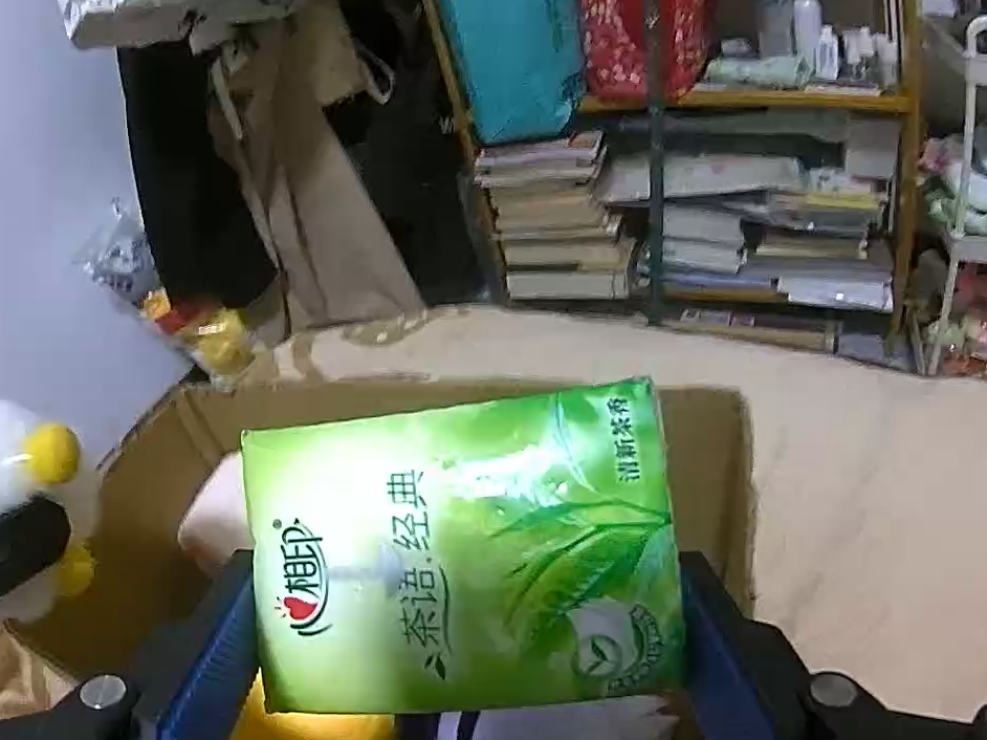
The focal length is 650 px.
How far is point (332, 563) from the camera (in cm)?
10.1
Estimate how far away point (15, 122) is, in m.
0.818
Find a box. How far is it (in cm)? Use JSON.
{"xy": [148, 583], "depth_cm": 25.8}
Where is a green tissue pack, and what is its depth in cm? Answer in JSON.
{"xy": [485, 555], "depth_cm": 9.9}
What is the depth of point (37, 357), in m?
0.946
